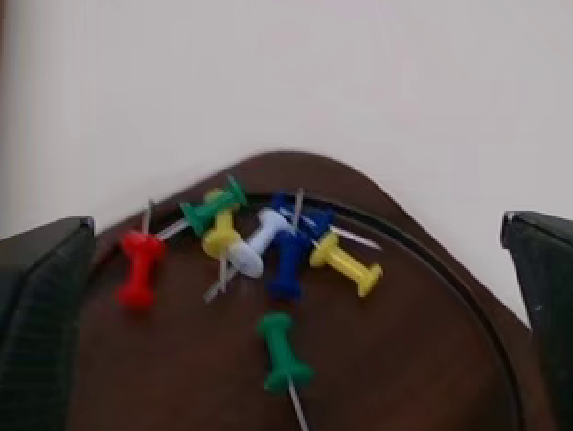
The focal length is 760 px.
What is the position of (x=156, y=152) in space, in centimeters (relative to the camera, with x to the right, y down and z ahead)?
(-3.1, -1.5, 17.7)

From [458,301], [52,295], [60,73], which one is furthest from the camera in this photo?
[60,73]

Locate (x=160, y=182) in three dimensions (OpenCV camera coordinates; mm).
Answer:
(-29, -8, 172)

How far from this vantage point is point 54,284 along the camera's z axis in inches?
3.21

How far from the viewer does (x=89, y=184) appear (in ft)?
0.55

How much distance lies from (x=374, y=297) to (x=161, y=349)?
44 mm

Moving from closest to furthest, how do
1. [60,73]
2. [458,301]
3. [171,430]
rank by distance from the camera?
[171,430], [458,301], [60,73]

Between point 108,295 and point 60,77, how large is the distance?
70 millimetres

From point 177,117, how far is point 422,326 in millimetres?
78

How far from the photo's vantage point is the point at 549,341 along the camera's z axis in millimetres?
97

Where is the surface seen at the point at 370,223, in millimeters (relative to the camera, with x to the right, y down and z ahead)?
(18, 1, 164)

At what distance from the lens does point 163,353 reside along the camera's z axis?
0.14 meters

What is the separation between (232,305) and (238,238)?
0.046ft

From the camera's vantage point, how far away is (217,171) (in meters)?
0.18

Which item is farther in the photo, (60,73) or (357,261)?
(60,73)

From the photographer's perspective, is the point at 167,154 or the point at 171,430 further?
the point at 167,154

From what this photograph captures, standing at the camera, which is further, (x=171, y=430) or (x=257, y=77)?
(x=257, y=77)

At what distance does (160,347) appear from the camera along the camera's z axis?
14.0 cm

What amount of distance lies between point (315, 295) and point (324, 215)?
18 mm

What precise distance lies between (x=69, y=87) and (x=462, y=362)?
0.371ft

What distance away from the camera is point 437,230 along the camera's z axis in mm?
175

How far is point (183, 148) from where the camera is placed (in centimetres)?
17.9

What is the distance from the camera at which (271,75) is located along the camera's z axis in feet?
0.65
